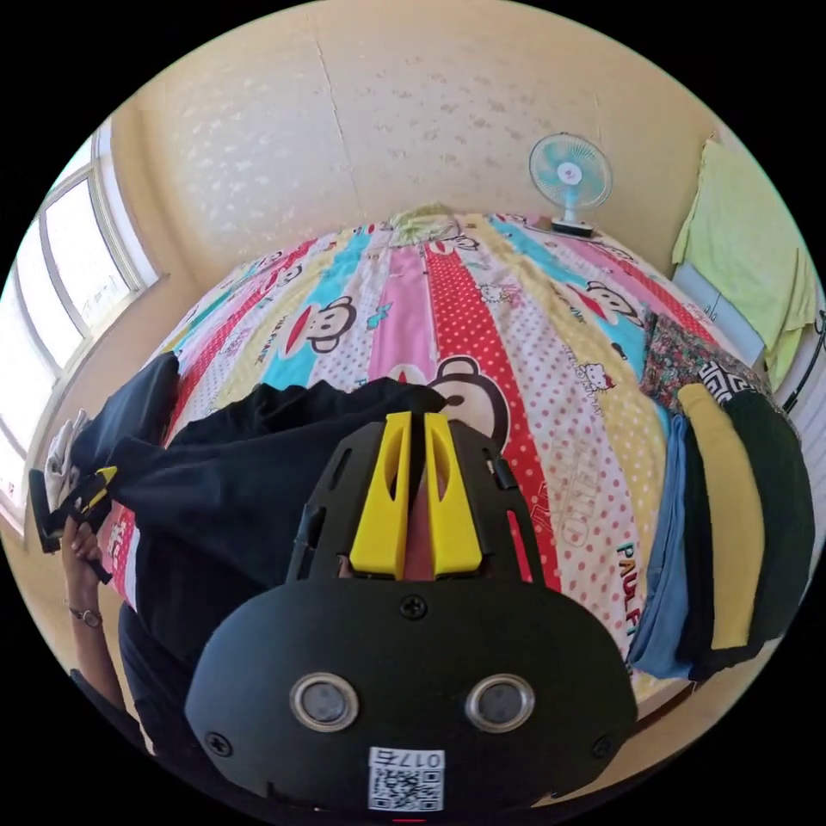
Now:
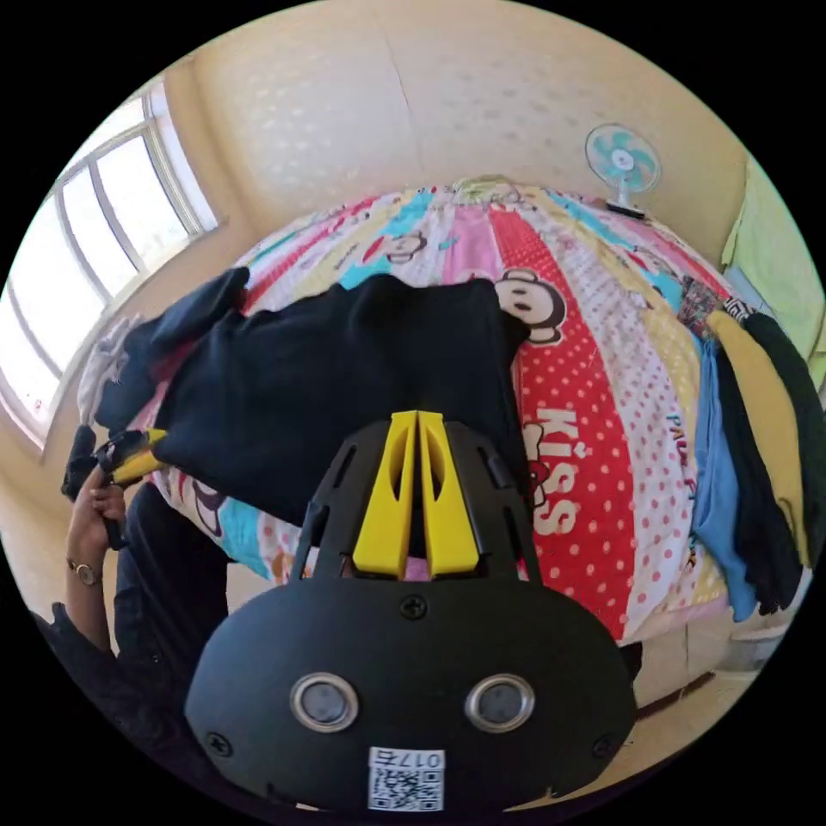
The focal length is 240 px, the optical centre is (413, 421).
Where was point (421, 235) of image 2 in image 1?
[350, 303]
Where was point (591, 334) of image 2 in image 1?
[538, 456]
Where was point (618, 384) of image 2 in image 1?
[563, 527]
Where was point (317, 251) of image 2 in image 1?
[246, 327]
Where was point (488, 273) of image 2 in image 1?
[420, 371]
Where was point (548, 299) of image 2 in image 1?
[489, 408]
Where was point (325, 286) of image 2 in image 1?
[248, 389]
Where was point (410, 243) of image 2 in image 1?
[338, 317]
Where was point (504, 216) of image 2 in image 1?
[443, 262]
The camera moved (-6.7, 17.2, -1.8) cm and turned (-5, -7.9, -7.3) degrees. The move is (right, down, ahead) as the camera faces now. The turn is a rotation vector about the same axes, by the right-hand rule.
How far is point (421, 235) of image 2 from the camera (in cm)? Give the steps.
Same point in image 1: (350, 303)
Lens distortion: too large to triangulate
Depth ≈ 58.3 cm
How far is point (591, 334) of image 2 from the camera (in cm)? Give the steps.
Same point in image 1: (538, 456)
Lens distortion: too large to triangulate
Depth ≈ 28.2 cm
